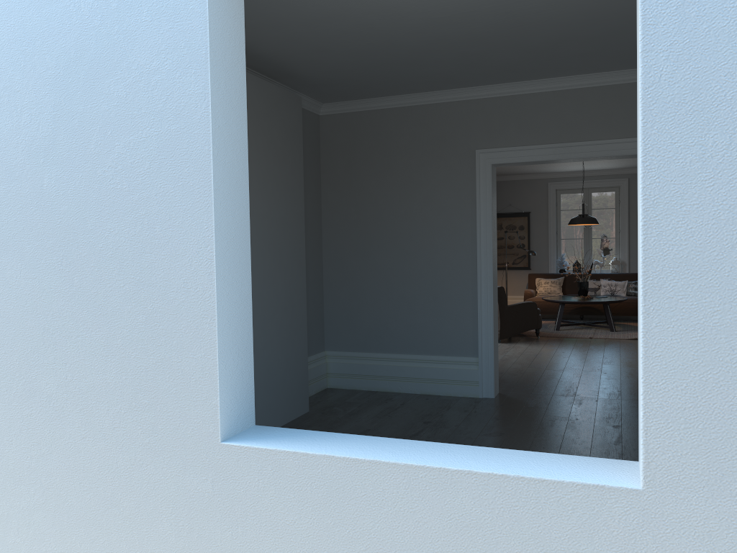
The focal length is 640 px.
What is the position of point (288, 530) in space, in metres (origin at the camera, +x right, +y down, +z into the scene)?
(-0.23, 0.75, 1.87)

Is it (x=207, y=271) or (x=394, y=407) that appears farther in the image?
(x=394, y=407)

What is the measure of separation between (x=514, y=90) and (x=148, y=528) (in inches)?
182

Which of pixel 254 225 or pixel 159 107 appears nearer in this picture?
pixel 159 107

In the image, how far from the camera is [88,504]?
2.15 meters

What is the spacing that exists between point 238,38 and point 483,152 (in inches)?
151

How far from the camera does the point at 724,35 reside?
1411 millimetres

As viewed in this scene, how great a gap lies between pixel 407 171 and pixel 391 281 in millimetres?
1026

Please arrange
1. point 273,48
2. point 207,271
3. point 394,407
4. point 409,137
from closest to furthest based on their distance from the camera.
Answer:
point 207,271 → point 273,48 → point 394,407 → point 409,137

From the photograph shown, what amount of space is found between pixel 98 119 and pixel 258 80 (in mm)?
2710

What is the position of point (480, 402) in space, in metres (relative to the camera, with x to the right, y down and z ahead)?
(0.97, 1.13, 5.51)

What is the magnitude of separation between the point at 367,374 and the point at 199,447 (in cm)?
416

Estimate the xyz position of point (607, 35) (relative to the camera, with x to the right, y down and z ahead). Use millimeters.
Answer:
(1593, -1580, 4261)

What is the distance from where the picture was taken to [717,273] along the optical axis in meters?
1.44

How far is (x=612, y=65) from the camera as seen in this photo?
16.3ft

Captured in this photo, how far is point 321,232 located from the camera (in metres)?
6.22

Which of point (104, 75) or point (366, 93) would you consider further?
point (366, 93)

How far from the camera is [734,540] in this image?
56.9 inches

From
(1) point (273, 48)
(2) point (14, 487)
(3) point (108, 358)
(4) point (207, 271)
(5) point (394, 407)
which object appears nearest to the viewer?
(4) point (207, 271)

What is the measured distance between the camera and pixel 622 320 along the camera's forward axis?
11.1 meters

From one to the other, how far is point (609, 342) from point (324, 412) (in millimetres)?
5049

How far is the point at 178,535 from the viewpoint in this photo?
2013 mm

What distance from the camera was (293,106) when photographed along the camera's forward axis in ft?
16.7
